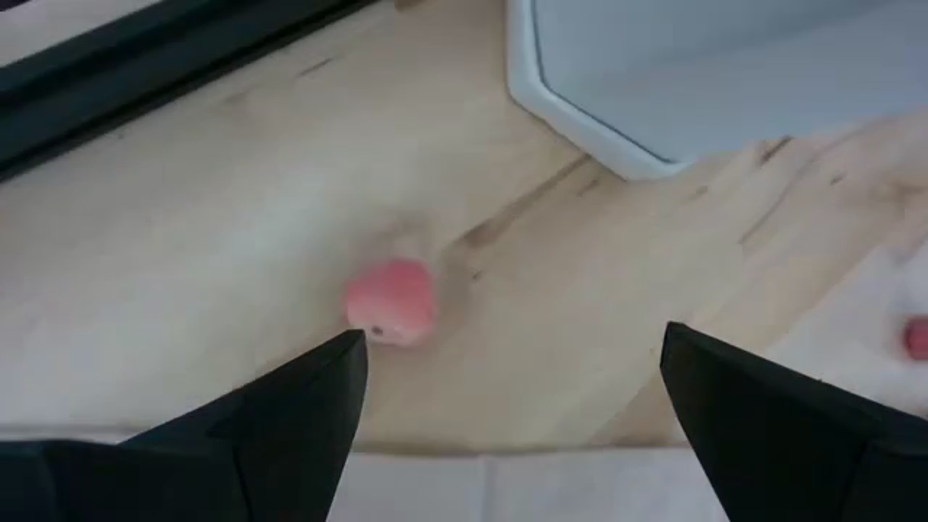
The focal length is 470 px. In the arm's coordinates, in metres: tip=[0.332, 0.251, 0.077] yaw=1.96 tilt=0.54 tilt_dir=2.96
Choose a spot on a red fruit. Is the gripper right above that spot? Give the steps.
Red fruit: at (392, 306)
Spot straight below the gripper: (433, 332)
Gap right in the picture ≈ -0.021 m
Gap up in the picture ≈ 0.011 m
Picture right, in the arm's axes = (cos(yaw), sin(yaw)) = (cos(1.96), sin(1.96)) = (-0.379, 0.925)
Picture up, in the arm's axes = (-sin(yaw), cos(yaw)) = (-0.925, -0.379)
Move = gap right · picture right + gap up · picture up = -0.021 · (-0.379, 0.925) + 0.011 · (-0.925, -0.379) = (-0.002, -0.024) m
Goal = tip + move = (0.332, 0.251) + (-0.002, -0.024) = (0.330, 0.227) m
Distance to move = √((-0.002)² + (-0.024)²) = 0.024 m
Lined up (within 0.02 m)? 0.024 ≥ 0.02, so no
